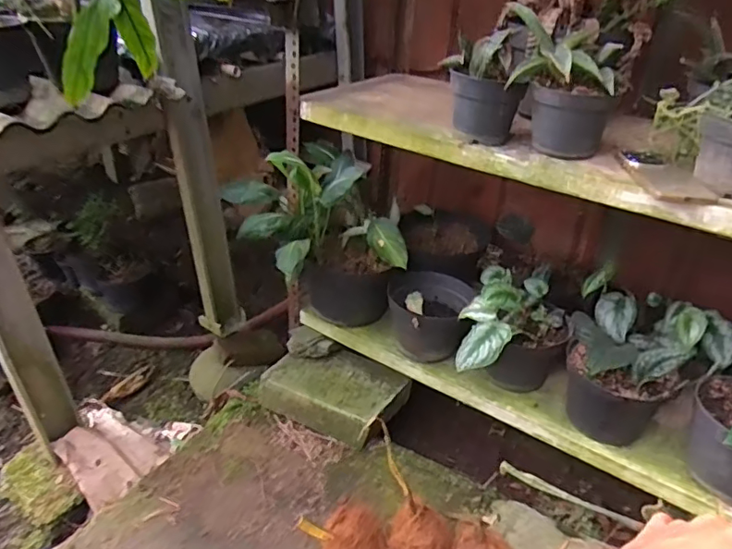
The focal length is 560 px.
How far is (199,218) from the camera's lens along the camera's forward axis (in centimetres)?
120.7

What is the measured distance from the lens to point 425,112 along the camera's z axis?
3.207ft

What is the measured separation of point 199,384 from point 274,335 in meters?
0.215

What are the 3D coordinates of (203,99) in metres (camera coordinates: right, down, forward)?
(-0.335, -0.362, 1.148)

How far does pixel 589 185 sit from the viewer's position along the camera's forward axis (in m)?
0.770

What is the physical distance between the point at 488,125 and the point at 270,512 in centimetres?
74.5

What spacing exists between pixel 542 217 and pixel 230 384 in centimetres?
86.2

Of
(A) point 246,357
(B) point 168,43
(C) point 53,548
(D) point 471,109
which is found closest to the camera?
(D) point 471,109

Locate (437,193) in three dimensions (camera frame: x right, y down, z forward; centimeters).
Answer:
(19.8, -22.3, 153.3)

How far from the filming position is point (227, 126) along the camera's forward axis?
4.871ft

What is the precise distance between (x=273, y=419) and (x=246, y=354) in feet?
0.687

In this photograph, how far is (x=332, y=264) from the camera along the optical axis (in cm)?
118.3

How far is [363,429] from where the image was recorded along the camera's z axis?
43.09 inches

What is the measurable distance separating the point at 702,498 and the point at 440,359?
476 millimetres

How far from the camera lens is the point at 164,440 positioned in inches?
44.46

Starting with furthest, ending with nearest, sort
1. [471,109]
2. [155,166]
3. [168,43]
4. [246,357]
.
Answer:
[155,166]
[246,357]
[168,43]
[471,109]

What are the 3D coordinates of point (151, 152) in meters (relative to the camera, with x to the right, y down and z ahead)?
(-0.980, -0.555, 2.536)

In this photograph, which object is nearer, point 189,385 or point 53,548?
point 53,548

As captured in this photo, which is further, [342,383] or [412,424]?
[412,424]

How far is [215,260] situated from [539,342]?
0.738 meters

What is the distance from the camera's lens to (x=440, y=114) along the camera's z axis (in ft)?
3.228

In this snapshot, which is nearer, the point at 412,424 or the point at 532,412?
the point at 532,412

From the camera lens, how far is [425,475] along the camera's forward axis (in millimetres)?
1058
